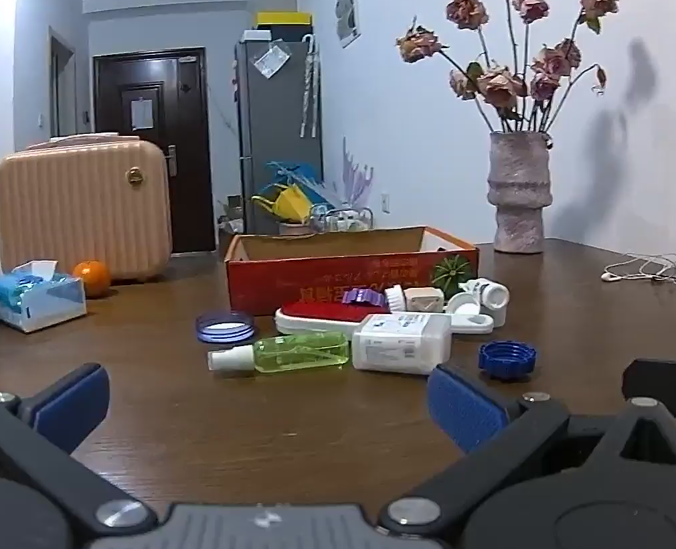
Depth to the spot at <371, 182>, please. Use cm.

That's 251.7 centimeters.

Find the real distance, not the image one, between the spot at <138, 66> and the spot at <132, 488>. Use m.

Straight line: 5.169 meters.

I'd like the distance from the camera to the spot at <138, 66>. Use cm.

Somewhere near 451.8 centimeters.

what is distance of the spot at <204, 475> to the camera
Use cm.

Estimated at 29.5 centimeters.

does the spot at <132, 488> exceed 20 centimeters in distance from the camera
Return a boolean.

True

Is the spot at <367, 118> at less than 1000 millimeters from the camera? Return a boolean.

False

